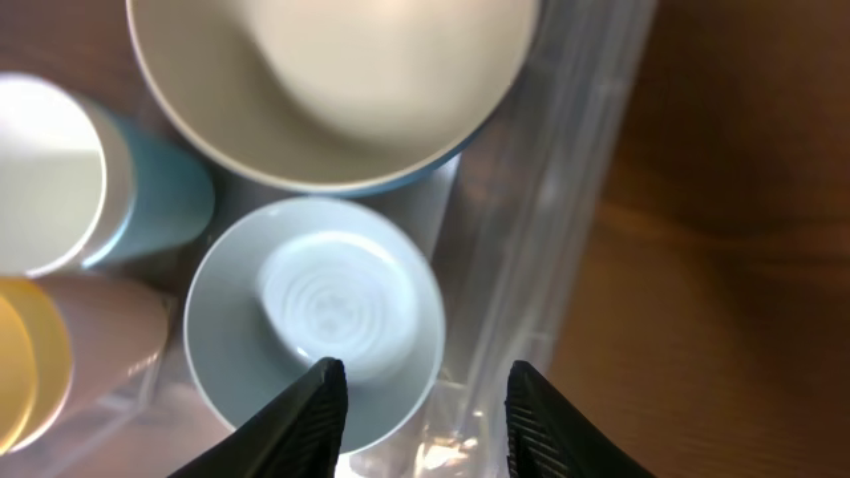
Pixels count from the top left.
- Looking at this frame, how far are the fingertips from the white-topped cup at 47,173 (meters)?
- About 0.180 m straight-line.
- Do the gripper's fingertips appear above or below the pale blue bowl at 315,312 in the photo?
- The gripper's fingertips appear below the pale blue bowl at 315,312 in the photo.
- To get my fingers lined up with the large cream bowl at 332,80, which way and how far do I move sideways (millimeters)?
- Roughly 50 mm to the left for the large cream bowl at 332,80.
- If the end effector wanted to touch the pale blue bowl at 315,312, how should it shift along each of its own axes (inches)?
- The hand-frame displacement from the fingertips to the pale blue bowl at 315,312 is 2.4 in to the left, 2.8 in down and 5.3 in forward.
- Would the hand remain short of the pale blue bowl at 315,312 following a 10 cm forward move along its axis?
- Yes
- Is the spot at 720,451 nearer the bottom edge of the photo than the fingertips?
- Yes.
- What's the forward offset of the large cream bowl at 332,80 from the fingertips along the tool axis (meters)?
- The large cream bowl at 332,80 is 0.182 m ahead.
